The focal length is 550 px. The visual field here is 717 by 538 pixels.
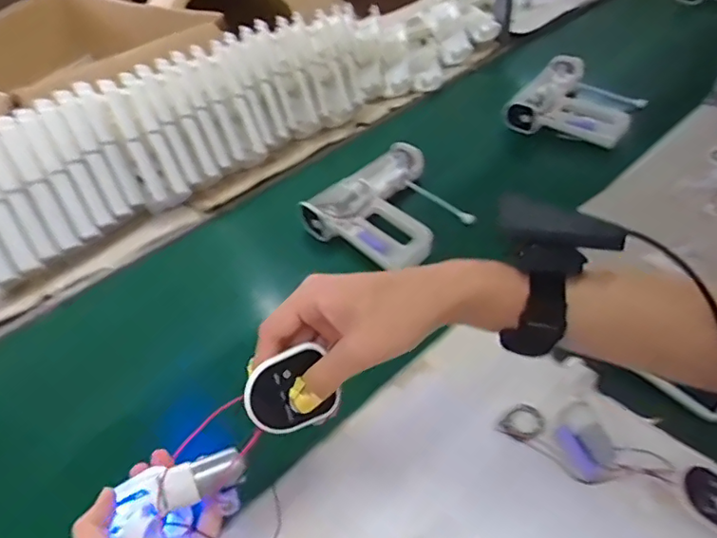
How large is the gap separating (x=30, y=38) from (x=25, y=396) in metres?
1.32

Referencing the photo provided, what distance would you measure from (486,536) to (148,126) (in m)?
0.73

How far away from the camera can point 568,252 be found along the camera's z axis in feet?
1.04

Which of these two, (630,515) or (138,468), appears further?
(630,515)

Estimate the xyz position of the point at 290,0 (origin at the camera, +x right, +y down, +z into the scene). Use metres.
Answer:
(-0.249, -0.978, 1.970)

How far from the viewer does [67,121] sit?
2.609ft

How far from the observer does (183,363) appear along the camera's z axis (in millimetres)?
742

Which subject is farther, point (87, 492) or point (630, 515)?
point (87, 492)

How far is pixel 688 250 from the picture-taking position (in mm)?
679

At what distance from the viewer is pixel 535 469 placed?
1.635 ft

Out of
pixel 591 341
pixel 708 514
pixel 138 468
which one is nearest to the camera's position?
pixel 591 341

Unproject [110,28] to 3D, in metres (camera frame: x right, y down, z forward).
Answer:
(-0.682, -0.661, 1.475)

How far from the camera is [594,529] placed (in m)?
0.47

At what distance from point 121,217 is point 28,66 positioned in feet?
3.71

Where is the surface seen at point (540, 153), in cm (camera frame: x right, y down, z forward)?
(31.6, -20.1, 96.0)

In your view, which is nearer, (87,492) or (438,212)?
(87,492)

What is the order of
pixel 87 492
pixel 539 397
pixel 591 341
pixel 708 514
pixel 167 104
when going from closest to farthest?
pixel 591 341
pixel 708 514
pixel 539 397
pixel 87 492
pixel 167 104

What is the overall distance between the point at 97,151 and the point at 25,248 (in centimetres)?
18.0

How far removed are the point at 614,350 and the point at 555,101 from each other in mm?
699

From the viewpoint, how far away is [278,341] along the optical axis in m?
0.34

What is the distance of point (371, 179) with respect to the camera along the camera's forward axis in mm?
862

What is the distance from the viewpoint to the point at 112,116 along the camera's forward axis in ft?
2.70

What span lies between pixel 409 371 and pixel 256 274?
0.995ft
